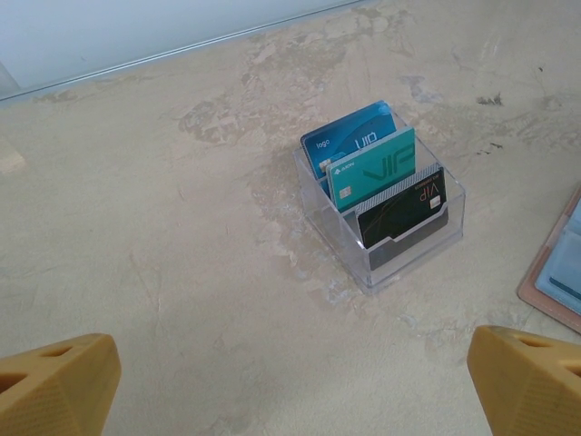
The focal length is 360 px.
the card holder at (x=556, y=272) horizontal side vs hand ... Right
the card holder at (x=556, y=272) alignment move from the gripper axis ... Right by 8in and down by 3in
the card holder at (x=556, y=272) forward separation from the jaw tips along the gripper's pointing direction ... 6in
